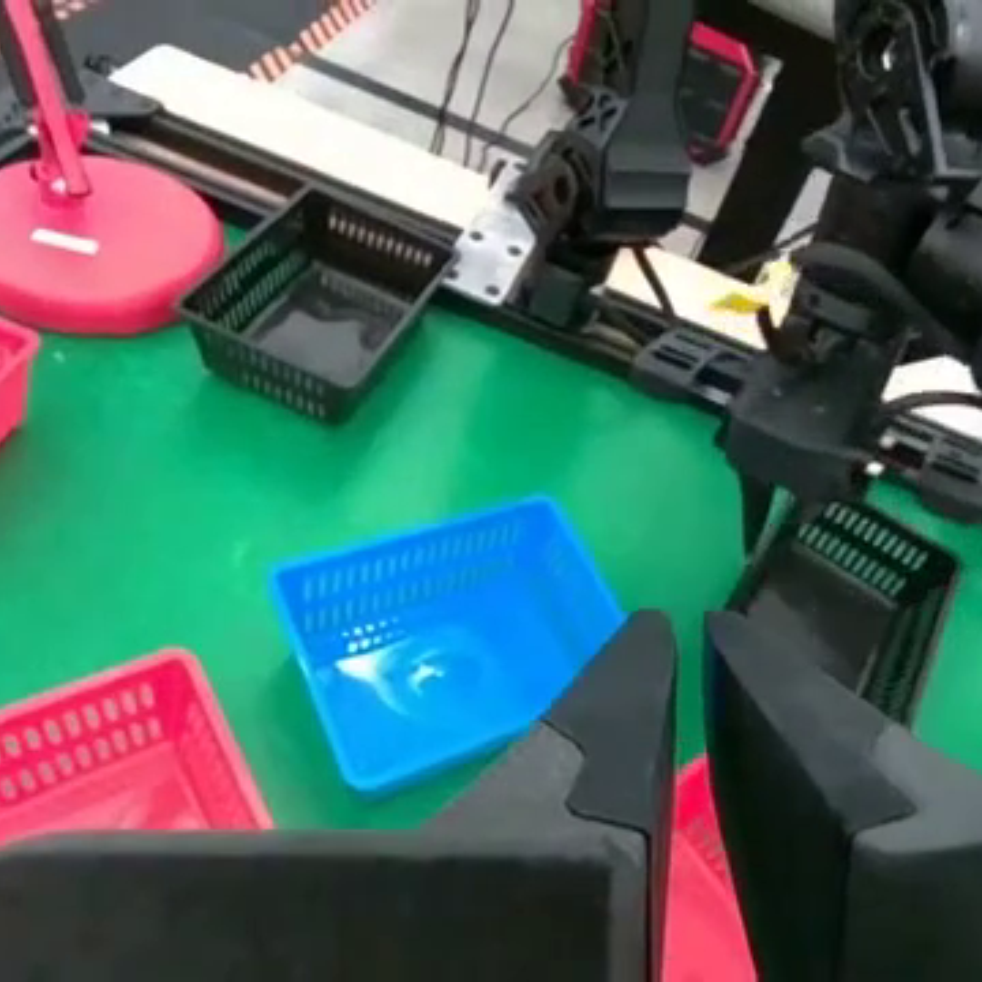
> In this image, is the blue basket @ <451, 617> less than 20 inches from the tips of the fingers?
Yes
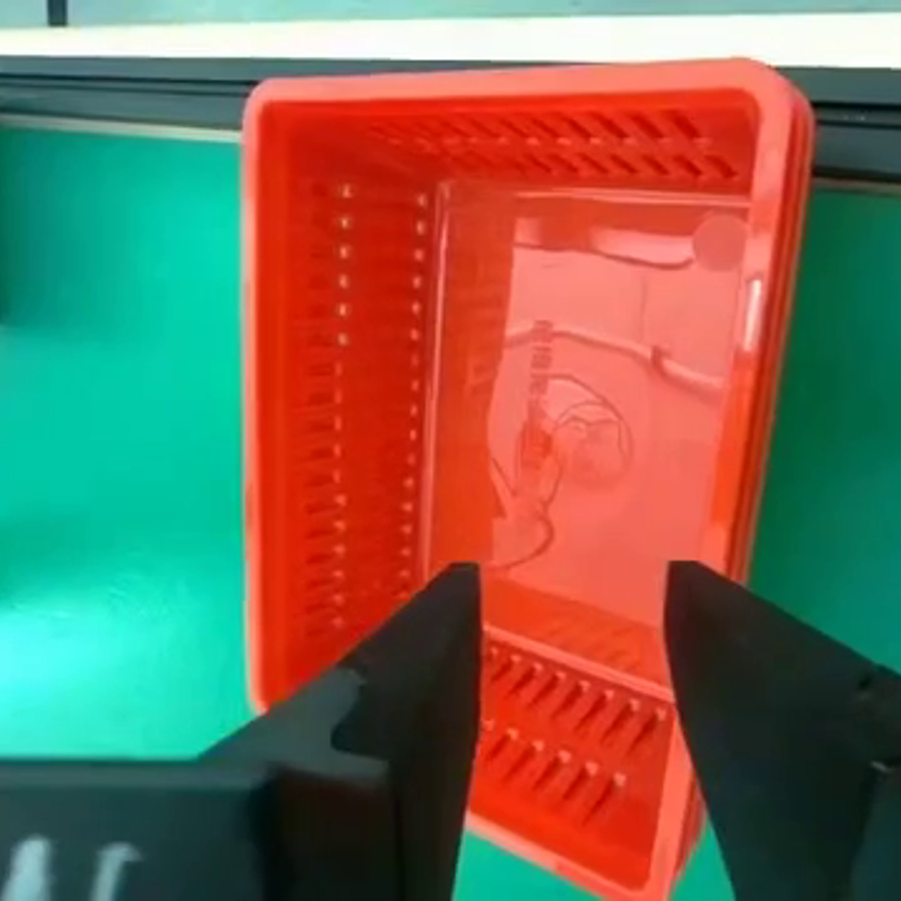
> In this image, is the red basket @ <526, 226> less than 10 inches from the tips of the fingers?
Yes
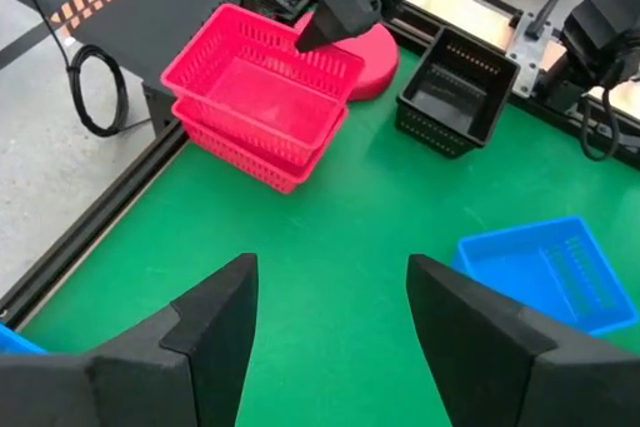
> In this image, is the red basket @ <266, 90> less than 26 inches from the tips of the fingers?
Yes
